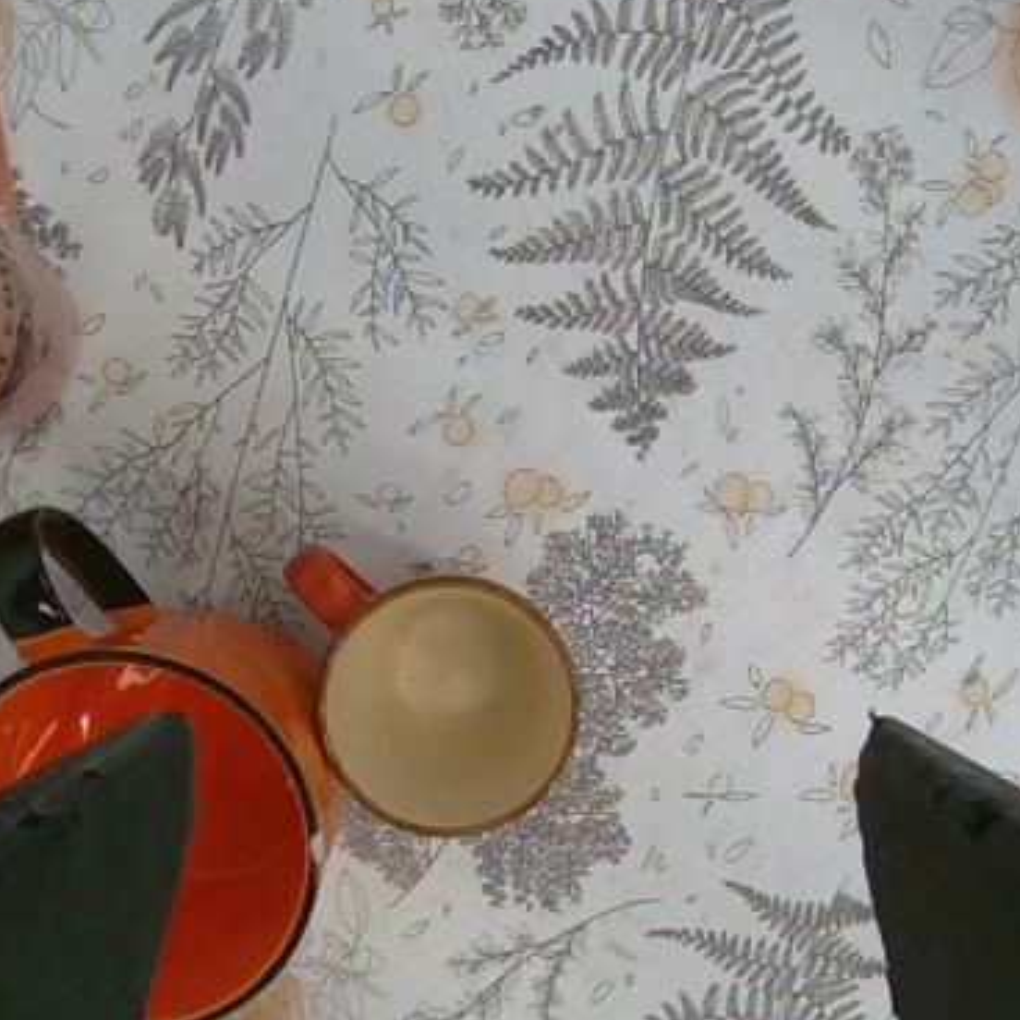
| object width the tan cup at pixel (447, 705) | 6 cm |
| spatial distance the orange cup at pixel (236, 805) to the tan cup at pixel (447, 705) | 6 cm |
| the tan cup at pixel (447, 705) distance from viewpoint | 29 cm |
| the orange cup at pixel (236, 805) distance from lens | 28 cm |
